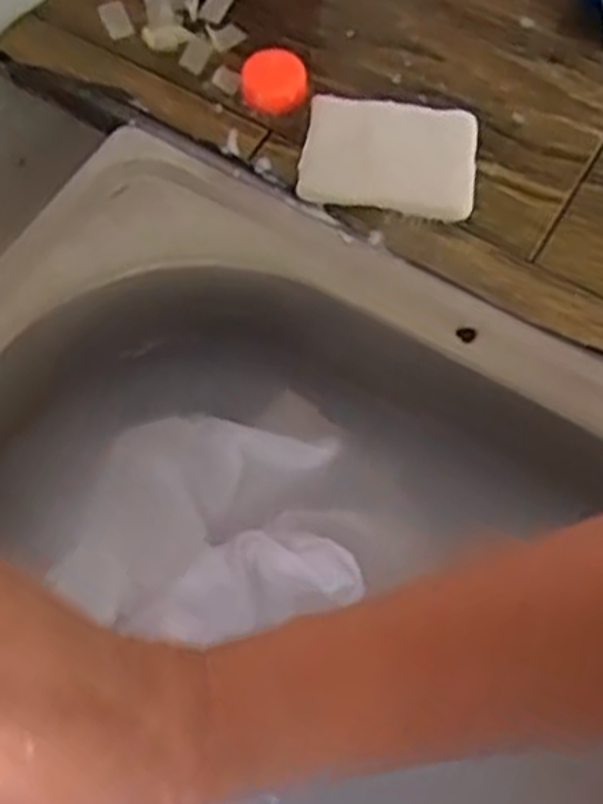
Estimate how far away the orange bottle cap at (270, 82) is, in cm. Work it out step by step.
Opposite edges: (239, 81), (309, 81)
Physical size ~ 3.4 cm
Size in pixels = 309 - 239 = 70 px
Focal length ~ 1020 px
Depth = focal length * physical size / size in pixels = 1020 * 3.4 / 70 = 49.5 cm
